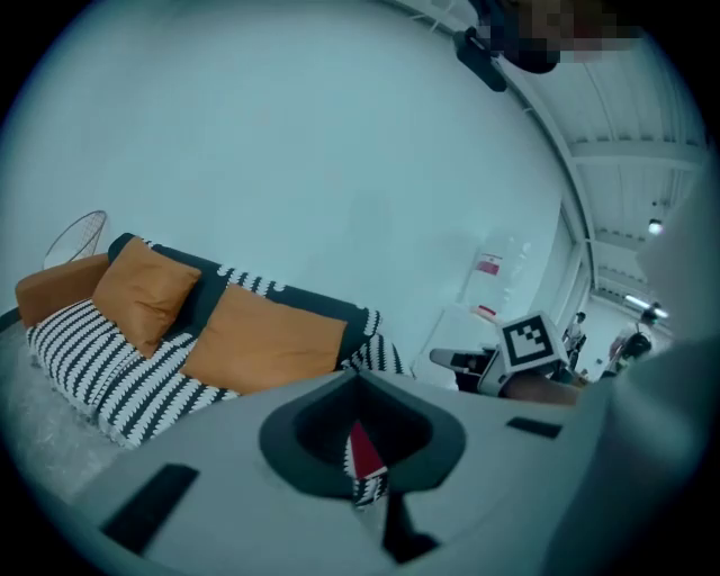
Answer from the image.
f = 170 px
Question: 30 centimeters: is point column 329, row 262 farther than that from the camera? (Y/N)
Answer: Y

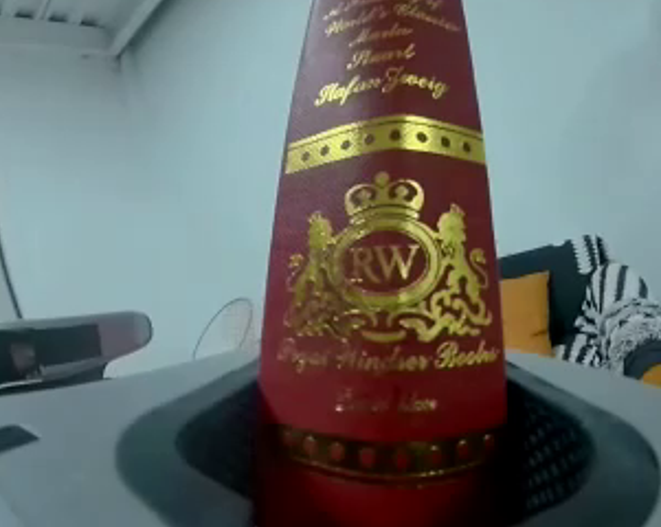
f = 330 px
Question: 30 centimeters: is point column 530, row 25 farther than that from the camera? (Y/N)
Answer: Y

